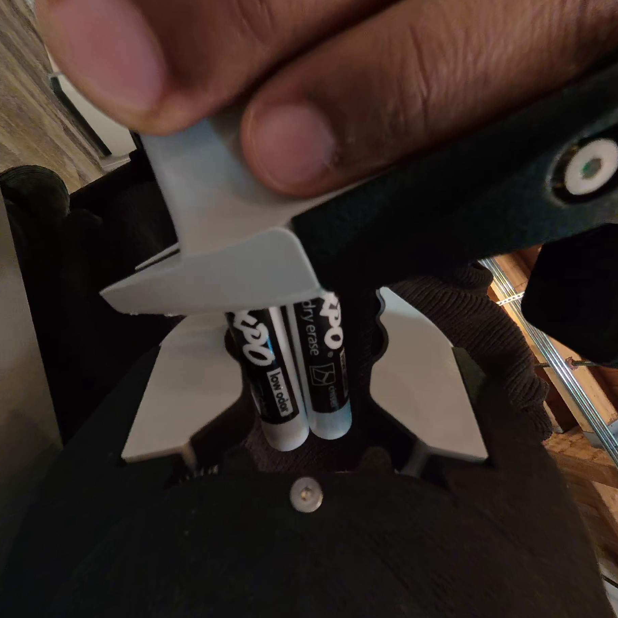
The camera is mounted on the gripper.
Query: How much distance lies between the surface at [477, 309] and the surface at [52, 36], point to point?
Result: They're about 29.4 centimetres apart.
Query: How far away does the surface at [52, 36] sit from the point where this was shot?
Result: It's 3.2 centimetres away.
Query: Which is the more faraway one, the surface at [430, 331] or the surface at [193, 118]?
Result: Probably the surface at [430, 331].
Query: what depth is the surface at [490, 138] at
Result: Somewhere near 3.6 centimetres.
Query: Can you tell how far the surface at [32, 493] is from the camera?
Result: Somewhere near 7.2 centimetres.
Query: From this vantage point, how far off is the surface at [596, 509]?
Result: It's about 267.3 centimetres away.
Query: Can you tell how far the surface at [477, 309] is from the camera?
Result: 25.5 centimetres.
